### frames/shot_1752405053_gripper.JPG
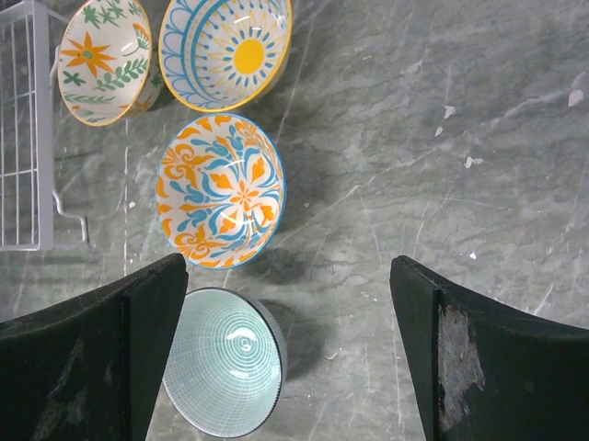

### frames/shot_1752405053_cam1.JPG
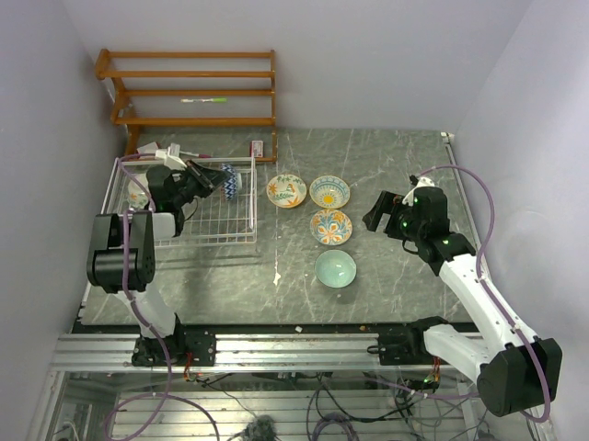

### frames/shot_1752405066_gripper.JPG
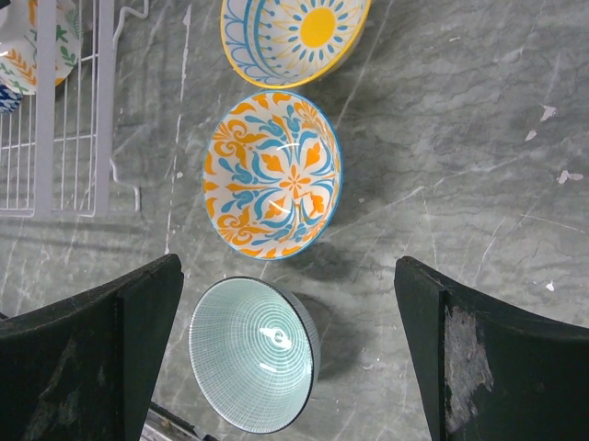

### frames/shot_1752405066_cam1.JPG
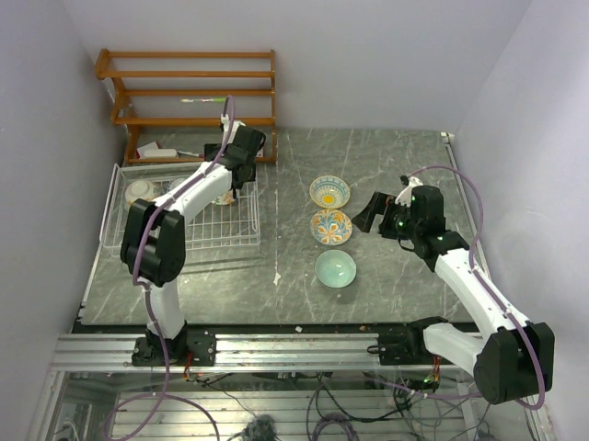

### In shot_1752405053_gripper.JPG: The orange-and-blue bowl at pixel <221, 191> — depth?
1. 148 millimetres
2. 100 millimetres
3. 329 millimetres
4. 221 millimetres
3

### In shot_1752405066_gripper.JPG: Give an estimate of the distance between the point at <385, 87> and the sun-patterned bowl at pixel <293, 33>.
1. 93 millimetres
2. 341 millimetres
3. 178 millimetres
1

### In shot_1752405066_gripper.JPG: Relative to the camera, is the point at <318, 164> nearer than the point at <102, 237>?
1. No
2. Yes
2

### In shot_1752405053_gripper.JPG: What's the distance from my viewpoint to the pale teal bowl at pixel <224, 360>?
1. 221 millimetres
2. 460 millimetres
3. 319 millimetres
3

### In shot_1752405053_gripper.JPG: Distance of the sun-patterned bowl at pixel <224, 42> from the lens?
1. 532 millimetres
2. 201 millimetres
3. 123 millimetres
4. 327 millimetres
4

